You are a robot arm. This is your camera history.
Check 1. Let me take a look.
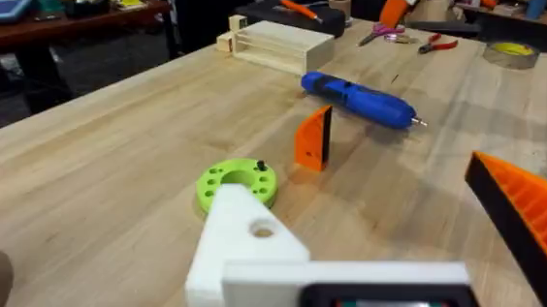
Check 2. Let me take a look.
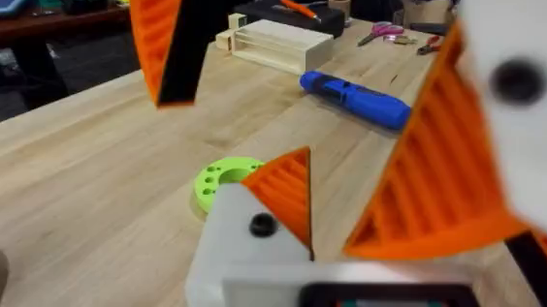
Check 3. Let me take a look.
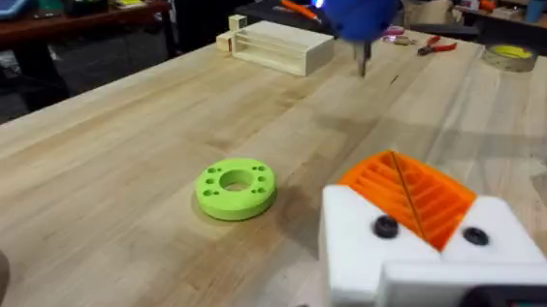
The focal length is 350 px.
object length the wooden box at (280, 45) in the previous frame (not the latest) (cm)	24
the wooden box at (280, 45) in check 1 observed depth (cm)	69
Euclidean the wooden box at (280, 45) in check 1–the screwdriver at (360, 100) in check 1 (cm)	24
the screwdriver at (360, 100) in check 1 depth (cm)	53
